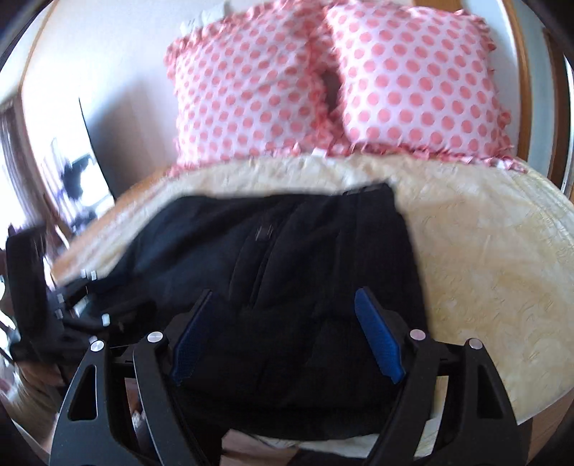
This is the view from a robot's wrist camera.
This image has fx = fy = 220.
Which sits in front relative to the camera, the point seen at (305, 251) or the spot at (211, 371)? spot at (211, 371)
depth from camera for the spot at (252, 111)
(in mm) 455
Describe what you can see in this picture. A dark piece of cloth hangs over the edge of a bed with a pale yellow cover, with two polka-dot pillows behind it and black gripper fingers with blue parts in the foreground.
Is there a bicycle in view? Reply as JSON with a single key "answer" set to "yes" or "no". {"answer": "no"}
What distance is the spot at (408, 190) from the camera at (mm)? 274
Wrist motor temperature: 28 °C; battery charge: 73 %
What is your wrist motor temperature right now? My wrist motor temperature is 28 °C.
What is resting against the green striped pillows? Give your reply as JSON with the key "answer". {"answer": "The pillows aren't green and striped; they are pale pink with darker pink polka dots, and nothing is clearly resting against them."}
